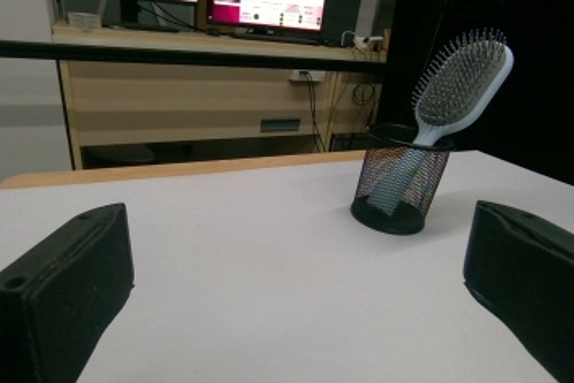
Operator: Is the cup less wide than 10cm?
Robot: Yes.
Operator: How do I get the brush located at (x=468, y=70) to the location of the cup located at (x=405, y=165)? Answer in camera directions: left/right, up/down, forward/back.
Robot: Left 7.2cm, down 9.9cm, back 1.7cm.
